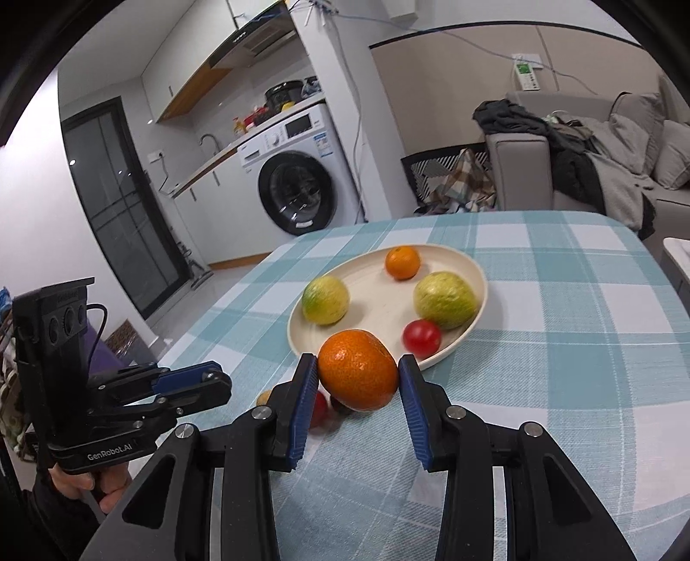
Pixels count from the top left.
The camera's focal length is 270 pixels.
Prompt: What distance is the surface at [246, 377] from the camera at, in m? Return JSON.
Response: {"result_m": 0.262}

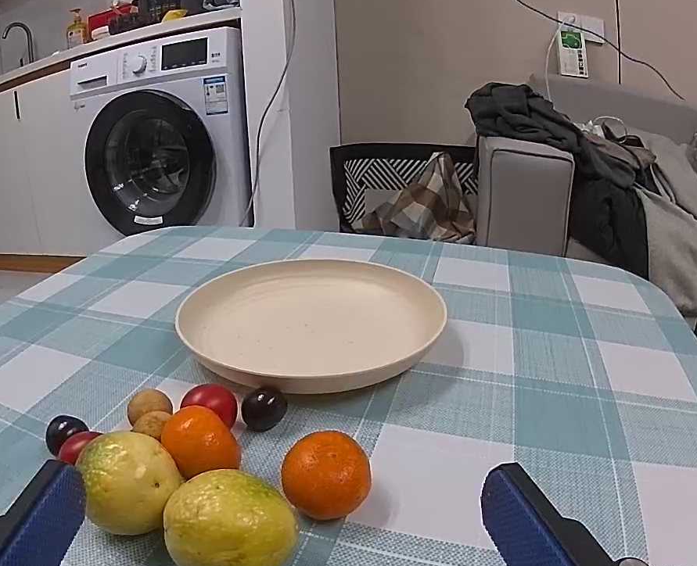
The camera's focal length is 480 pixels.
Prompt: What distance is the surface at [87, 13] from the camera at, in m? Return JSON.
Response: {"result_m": 1.999}

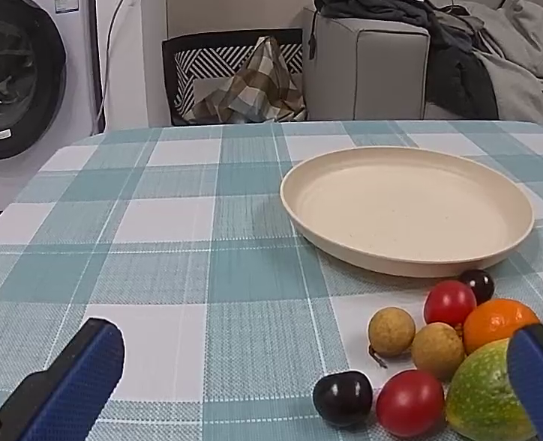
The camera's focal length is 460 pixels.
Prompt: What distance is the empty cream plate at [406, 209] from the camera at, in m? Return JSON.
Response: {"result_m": 0.433}

